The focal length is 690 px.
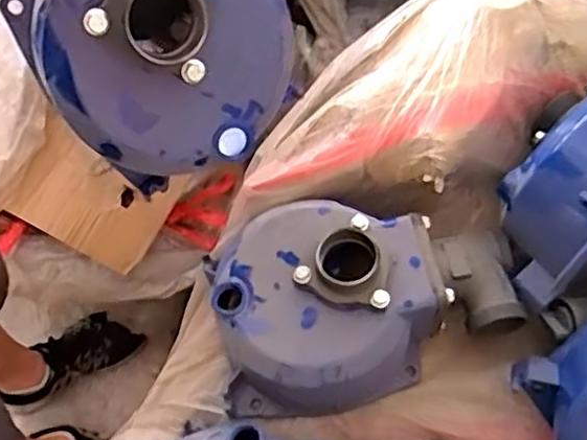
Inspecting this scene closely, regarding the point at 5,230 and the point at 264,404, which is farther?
the point at 5,230

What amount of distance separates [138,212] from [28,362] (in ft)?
1.069

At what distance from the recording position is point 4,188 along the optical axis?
102.9cm

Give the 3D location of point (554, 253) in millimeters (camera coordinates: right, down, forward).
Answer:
(246, 32, 647)

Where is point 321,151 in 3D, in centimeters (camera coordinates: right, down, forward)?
(2.9, -7.0, 69.4)

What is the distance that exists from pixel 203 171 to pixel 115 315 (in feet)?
1.029

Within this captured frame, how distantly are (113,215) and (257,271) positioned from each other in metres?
0.516

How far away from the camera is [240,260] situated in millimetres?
659

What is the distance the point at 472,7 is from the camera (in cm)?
70.8

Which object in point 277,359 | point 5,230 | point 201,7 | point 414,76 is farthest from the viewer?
point 5,230

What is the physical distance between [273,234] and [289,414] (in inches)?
7.12

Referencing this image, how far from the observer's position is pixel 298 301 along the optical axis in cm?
63.5

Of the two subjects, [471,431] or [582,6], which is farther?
[582,6]

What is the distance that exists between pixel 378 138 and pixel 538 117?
0.172m

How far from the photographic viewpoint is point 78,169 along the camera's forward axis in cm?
109.2

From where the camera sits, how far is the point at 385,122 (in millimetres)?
679

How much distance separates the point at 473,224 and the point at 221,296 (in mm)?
291

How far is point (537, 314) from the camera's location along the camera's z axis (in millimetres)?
661

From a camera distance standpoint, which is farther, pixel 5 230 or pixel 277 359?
pixel 5 230

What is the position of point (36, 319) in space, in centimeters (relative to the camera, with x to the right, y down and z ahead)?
(-49.2, 19.0, 131.0)

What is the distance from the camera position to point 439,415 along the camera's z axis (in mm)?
674

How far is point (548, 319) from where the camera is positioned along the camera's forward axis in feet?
2.138

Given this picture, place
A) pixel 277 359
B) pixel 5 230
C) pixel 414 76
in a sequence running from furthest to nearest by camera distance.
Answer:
pixel 5 230, pixel 414 76, pixel 277 359
